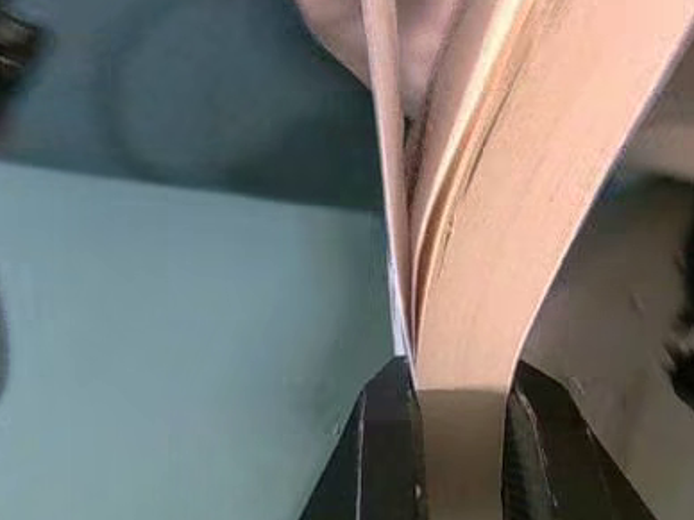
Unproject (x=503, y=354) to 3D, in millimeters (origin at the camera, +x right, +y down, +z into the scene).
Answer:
(18, 11, 83)

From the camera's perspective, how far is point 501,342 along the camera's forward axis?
0.08 meters

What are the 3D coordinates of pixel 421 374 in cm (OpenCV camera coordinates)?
(0.9, 1.3, 8.5)

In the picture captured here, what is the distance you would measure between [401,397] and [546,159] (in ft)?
0.10

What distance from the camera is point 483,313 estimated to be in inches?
3.20

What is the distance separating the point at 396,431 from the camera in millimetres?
77

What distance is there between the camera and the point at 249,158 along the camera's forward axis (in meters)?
0.48

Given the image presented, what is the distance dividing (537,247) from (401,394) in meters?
0.02

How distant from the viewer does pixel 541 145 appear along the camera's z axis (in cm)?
7.3

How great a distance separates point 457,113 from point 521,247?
0.02 m

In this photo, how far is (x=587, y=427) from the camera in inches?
3.08

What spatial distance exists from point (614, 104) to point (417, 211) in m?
0.02

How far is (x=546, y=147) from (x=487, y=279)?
1.6 cm

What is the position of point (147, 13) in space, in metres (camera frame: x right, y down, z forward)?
(-0.114, -0.141, 0.432)

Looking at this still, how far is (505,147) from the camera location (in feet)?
0.24

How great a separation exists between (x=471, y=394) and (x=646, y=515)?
0.02m

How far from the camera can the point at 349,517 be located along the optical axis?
0.229ft

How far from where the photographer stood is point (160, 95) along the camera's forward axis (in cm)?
44.4
